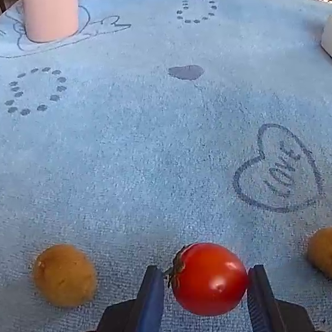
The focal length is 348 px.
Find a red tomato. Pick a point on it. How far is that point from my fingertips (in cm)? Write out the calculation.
Where the fingertips would meet: pixel (204, 277), depth ≈ 13.1 cm
Red tomato: pixel (208, 278), depth ≈ 10.9 cm
Ahead = object depth - fingertip depth = 10.9 - 13.1 = -2.2 cm
Right of the fingertips ≈ 0.2 cm
Down from the fingertips ≈ -0.5 cm
Total distance = √(ahead² + right² + down²) = √((-2.2)² + 0.2² + (-0.5)²) = 2.3 cm
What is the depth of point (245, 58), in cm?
32.2
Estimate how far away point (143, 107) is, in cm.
24.0
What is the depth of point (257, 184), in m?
0.205
